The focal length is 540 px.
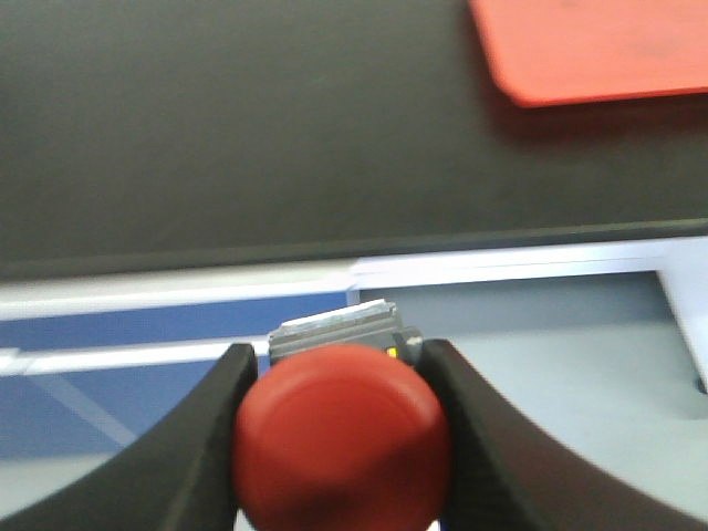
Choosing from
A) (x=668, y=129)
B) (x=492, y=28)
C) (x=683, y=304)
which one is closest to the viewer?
(x=668, y=129)

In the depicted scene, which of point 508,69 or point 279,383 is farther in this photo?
point 508,69

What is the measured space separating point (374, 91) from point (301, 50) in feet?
0.340

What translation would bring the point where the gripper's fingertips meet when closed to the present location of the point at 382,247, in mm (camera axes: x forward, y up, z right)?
(323, 26, 31)

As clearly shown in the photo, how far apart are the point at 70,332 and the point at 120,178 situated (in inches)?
8.09

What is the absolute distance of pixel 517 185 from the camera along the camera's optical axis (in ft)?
1.510

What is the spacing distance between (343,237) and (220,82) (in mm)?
234

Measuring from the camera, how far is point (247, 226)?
0.457 meters

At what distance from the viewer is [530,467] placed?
0.242ft

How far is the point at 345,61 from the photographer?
566 mm

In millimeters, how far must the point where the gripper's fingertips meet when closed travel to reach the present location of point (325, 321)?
23

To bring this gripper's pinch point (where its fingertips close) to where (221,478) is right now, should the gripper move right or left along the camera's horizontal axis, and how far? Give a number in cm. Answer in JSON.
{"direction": "left", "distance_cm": 1.9}

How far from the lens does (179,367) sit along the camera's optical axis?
27.18 inches

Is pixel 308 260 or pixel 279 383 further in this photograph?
pixel 308 260

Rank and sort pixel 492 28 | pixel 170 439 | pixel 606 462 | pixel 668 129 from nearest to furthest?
pixel 170 439 → pixel 668 129 → pixel 492 28 → pixel 606 462

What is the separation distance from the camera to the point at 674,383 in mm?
1120

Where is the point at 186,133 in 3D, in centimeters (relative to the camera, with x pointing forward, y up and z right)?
(52.3, 10.4, -15.0)

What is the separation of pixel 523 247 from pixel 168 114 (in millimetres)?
356

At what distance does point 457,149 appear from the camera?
0.486 meters

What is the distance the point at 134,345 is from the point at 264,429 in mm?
600

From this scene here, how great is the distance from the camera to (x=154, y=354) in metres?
0.653

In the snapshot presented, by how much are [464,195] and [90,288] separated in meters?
0.344

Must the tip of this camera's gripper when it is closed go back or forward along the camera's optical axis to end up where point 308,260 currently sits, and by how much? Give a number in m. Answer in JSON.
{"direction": "forward", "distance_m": 0.330}

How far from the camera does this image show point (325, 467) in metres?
0.081

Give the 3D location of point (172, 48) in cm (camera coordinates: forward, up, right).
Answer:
(59.9, 21.1, -18.7)

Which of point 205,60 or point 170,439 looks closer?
point 170,439

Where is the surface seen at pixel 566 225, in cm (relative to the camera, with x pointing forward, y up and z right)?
(43.5, 1.3, 17.6)
